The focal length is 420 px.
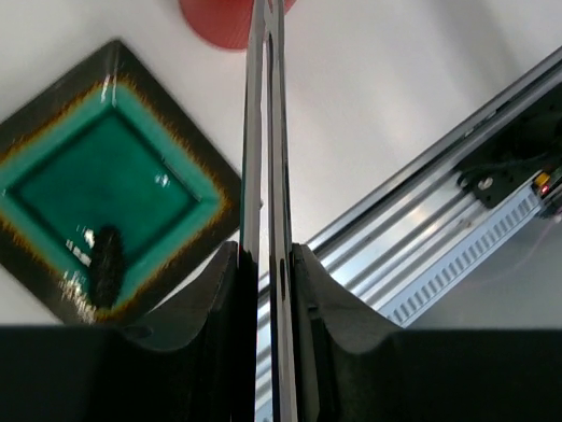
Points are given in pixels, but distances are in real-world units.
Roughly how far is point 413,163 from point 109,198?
12.94 inches

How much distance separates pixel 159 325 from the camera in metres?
0.076

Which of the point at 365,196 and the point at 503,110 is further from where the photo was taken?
the point at 503,110

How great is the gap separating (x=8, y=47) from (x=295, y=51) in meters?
0.268

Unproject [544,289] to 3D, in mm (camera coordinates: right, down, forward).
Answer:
(340, 101, 545)

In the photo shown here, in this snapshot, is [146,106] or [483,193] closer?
[146,106]

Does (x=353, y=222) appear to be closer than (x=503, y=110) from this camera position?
Yes

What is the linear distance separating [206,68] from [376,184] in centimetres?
22.0

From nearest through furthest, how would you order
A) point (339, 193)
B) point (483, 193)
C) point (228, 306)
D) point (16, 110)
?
point (228, 306), point (16, 110), point (339, 193), point (483, 193)

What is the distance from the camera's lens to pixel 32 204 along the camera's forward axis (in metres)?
0.363

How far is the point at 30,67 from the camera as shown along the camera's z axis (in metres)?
0.365

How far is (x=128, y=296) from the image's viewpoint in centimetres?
38.6

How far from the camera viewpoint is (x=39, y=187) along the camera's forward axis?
364 mm

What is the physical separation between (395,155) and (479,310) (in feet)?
0.725

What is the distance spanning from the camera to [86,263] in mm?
376

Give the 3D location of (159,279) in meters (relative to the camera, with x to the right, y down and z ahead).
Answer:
(-0.113, 0.064, 0.393)

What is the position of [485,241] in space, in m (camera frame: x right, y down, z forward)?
(0.248, 0.037, 0.513)

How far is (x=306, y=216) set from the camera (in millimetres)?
447

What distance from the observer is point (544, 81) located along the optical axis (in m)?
0.525

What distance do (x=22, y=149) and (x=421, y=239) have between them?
41.7 cm

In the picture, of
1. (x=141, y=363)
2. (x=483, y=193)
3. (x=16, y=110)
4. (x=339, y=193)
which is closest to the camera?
(x=141, y=363)

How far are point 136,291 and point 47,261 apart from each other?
80 millimetres

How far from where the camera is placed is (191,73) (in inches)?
15.93
